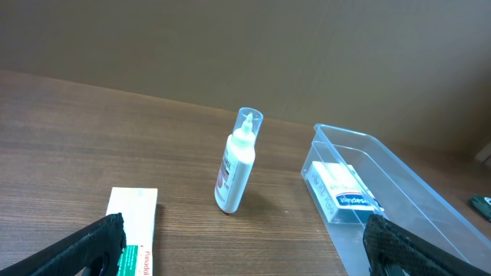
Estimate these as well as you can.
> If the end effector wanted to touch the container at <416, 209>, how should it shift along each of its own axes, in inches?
9.7 in to the right, 6.9 in down, 8.0 in forward
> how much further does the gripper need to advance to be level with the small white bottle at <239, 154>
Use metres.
0.180 m
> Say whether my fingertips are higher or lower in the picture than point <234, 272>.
Higher
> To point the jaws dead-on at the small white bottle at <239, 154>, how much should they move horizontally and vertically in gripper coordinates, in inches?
0.3 in to the left, 2.8 in down
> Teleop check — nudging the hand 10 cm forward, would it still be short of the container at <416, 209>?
Yes
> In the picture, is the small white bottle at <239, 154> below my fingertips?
No
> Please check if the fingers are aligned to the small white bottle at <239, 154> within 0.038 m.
No
